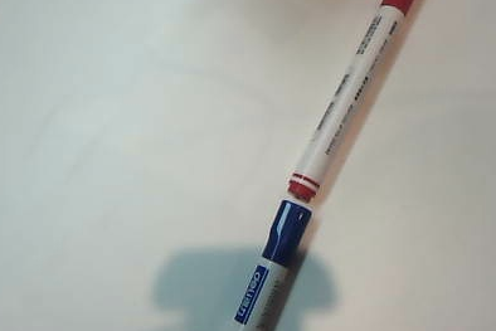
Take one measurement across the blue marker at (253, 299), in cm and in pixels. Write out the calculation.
Real size ≈ 1.7 cm
Edges: (243, 295), (274, 309)
Apparent size = sqrt((274 - 243)^2 + (309 - 295)^2) = 34 px
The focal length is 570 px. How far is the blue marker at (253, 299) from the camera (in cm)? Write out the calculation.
Depth = focal length * real size / apparent size = 570 * 1.7 / 34 = 28.5 cm
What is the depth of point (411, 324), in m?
0.273
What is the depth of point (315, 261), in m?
0.288
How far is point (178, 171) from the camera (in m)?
0.314
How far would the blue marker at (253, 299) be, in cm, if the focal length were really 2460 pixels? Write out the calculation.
Depth = focal length * real size / apparent size = 2460 * 1.7 / 34 = 123.0 cm
